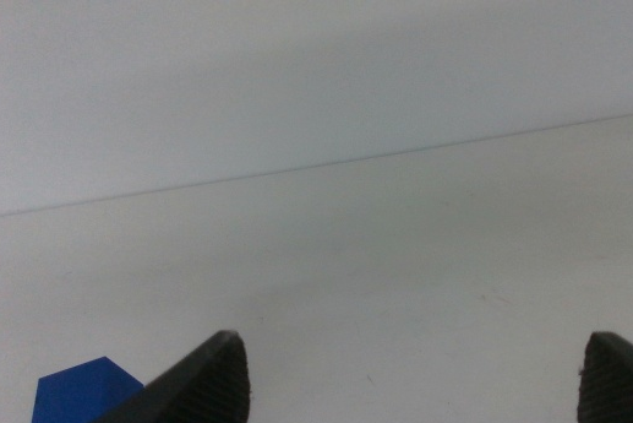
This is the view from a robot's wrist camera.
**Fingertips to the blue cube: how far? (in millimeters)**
354

